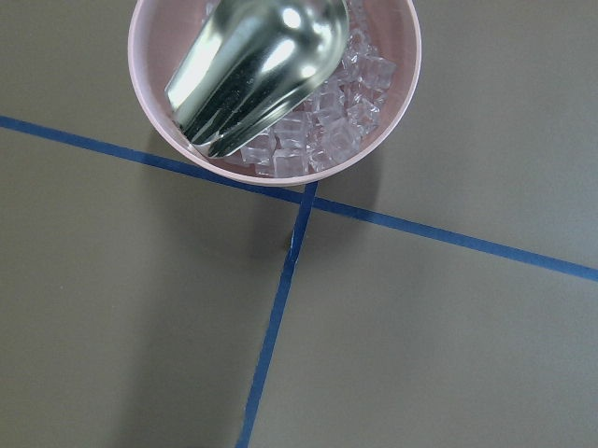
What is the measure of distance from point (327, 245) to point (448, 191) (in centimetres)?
11.7

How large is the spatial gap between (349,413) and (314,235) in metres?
0.148

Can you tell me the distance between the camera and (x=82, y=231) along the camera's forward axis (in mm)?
368

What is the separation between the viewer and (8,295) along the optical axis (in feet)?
1.178

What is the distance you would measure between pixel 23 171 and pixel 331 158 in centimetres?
26.8

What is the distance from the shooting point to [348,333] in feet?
1.179

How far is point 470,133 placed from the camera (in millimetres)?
388

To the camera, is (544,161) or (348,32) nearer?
(348,32)

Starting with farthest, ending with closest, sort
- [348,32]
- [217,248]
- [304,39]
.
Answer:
[217,248] > [348,32] > [304,39]

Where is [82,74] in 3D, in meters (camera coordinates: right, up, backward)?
(-0.197, 0.134, -0.390)

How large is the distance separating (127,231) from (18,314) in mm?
111

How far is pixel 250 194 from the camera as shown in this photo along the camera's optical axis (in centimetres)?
37.6

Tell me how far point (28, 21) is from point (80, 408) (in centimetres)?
34.8

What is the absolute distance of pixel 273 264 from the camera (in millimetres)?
367

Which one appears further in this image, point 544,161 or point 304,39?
point 544,161

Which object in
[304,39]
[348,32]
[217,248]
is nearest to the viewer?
[304,39]

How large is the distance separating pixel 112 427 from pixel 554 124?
1.507 ft

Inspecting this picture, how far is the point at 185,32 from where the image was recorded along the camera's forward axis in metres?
0.340

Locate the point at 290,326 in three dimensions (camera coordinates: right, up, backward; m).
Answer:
(-0.008, -0.086, -0.359)

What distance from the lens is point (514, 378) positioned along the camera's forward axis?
1.168 feet

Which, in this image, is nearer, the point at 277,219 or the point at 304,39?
the point at 304,39

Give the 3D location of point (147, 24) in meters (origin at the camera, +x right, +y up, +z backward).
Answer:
(-0.109, 0.141, -0.308)

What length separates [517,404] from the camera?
0.353 m
